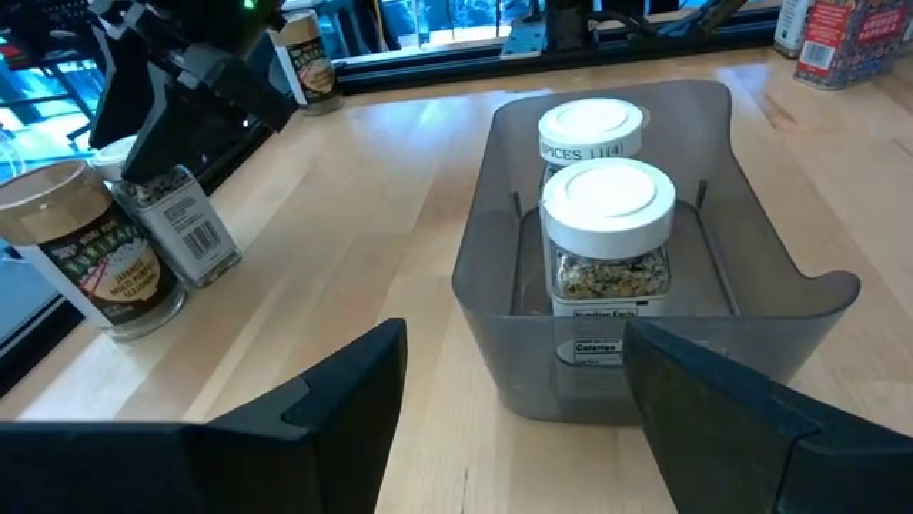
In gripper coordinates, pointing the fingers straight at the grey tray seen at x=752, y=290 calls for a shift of 140 millimeters to the right and 40 millimeters down.
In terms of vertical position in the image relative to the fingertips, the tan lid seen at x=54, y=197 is further up.
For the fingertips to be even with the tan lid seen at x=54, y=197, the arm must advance 157 millimeters.
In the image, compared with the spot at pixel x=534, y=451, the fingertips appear higher.
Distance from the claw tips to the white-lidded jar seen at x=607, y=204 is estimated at 71 millimeters.
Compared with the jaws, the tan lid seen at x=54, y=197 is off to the left.
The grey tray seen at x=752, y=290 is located 190 millimeters from the end effector's fingertips.
